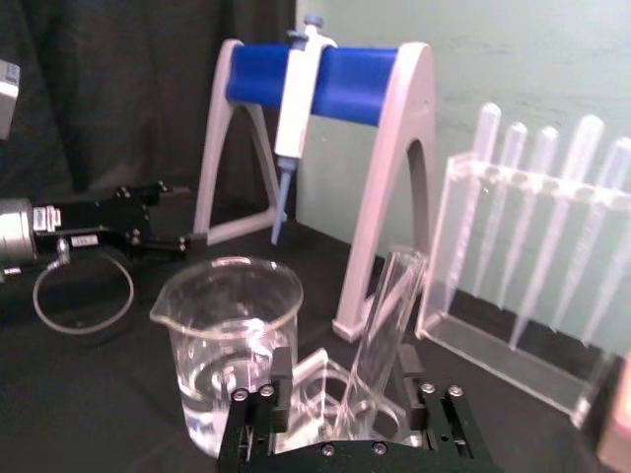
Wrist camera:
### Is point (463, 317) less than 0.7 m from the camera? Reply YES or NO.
YES

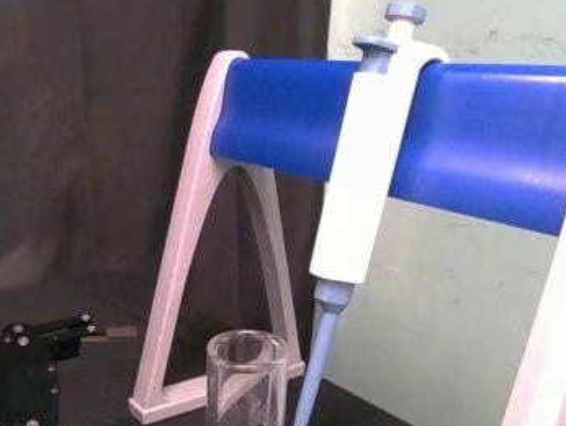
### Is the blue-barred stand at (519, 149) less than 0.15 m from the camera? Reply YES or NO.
NO

